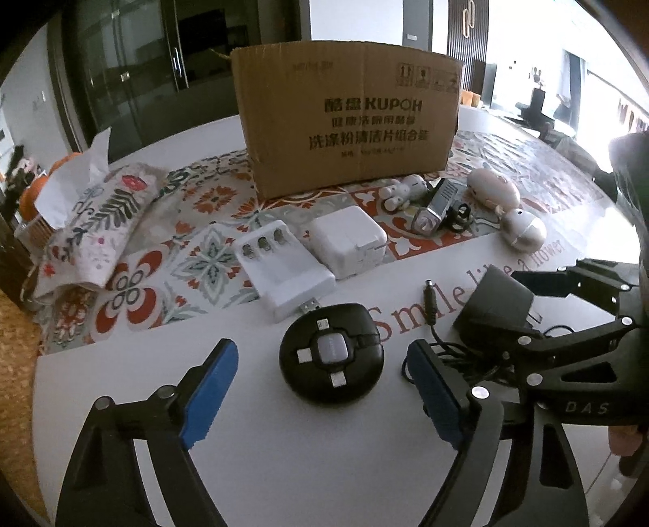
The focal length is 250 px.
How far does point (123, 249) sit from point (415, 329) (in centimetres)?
29.2

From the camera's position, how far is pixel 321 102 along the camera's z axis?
16.6cm

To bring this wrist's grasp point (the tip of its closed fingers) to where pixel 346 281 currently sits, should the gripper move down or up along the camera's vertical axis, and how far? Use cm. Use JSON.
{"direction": "up", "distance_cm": 3.1}

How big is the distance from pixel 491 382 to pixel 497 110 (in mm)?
3718

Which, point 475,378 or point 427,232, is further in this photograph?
point 427,232

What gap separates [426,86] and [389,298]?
20.7cm

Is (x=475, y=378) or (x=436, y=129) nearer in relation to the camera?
(x=475, y=378)

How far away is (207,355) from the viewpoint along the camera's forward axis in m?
0.142

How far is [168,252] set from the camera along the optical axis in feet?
0.666

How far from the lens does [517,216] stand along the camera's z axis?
0.586ft

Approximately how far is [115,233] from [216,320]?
15.3 centimetres

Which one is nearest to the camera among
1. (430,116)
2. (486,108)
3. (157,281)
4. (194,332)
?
(194,332)

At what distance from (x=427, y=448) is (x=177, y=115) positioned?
815mm

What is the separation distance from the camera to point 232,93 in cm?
51.5

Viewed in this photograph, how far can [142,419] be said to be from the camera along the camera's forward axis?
5.3 cm

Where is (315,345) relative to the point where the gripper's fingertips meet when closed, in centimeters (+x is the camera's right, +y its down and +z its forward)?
(-0.3, -0.1, -1.3)

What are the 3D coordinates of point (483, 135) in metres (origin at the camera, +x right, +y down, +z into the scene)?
(0.373, -0.324, 0.418)

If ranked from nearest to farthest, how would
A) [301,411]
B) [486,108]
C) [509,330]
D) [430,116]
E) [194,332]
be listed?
[509,330] → [301,411] → [194,332] → [430,116] → [486,108]

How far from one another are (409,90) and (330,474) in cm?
29.6

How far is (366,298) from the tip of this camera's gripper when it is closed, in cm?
5.0

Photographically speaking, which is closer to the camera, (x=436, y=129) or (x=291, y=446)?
(x=291, y=446)

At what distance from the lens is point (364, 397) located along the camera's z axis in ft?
0.408

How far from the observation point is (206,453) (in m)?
0.103

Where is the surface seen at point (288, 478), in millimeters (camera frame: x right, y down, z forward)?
(-17, 105, 96)

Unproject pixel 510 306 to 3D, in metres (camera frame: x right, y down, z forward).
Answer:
(0.113, 0.018, 0.117)

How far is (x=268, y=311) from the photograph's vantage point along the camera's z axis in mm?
161

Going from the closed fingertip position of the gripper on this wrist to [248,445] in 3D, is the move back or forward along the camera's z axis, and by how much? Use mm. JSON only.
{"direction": "back", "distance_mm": 23}
